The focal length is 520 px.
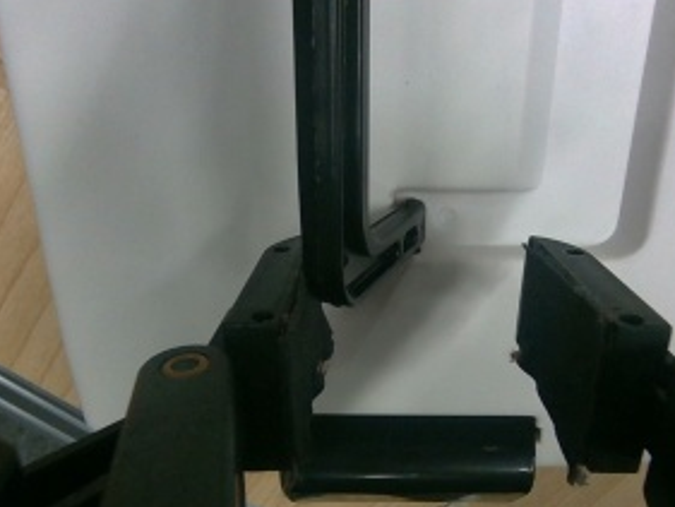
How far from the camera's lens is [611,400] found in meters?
0.07

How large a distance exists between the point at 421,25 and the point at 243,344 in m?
0.08

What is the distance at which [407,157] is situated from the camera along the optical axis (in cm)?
11.8

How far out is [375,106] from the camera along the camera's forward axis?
115mm

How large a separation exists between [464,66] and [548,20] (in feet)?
0.07

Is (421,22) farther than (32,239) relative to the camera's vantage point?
No

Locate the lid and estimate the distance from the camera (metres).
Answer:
(166, 154), 0.123 metres

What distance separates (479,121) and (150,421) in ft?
0.29

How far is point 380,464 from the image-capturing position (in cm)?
13.1

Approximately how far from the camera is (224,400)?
0.216ft

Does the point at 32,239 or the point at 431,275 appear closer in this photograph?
the point at 431,275

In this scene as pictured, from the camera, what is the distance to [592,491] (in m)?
0.17

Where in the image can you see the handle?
[327,130]

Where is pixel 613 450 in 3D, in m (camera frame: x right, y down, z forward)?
(0.040, 0.029, 0.072)

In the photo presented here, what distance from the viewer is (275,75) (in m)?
0.12

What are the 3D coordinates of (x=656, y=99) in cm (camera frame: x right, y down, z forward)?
(7.0, -3.4, 10.9)

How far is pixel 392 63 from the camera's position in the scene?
4.41 inches

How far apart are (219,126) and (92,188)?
0.112 feet
